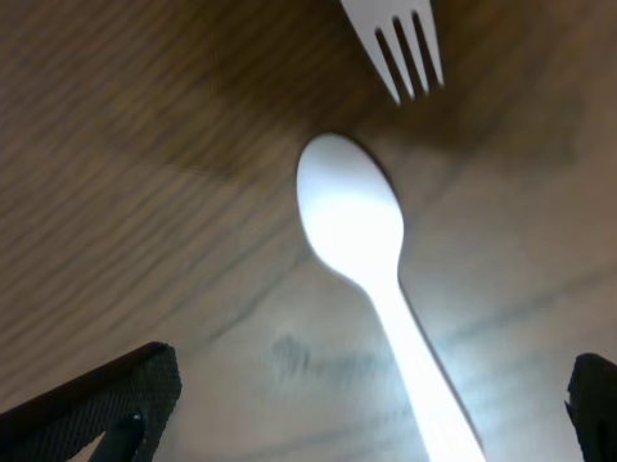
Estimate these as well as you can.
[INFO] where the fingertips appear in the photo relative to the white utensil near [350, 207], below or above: Below.
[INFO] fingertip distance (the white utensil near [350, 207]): 6.4 cm.
